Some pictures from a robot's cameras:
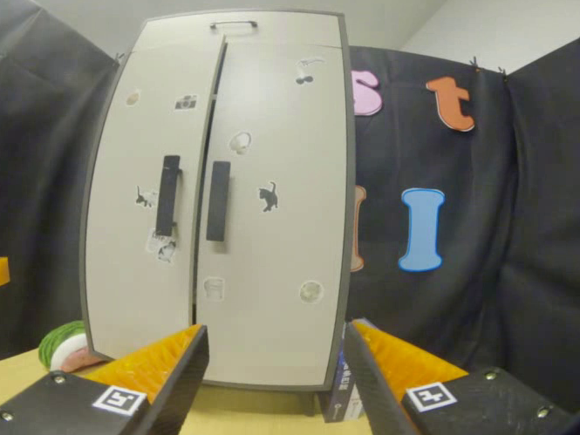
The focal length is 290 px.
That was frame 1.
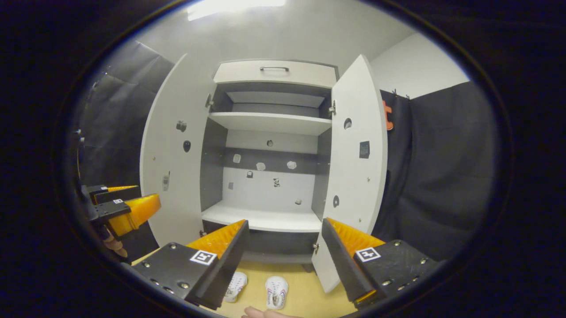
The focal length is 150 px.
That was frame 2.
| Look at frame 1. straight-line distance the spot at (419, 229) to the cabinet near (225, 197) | 69.7 cm |
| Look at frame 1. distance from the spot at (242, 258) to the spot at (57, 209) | 72.7 cm |
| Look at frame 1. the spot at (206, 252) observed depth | 47.0 cm |
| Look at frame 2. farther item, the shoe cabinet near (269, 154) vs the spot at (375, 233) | the spot at (375, 233) |
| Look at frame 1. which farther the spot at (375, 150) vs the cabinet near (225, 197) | the spot at (375, 150) |
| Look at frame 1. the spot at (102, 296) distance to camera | 45.8 cm |
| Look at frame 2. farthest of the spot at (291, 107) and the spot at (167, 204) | the spot at (291, 107) |
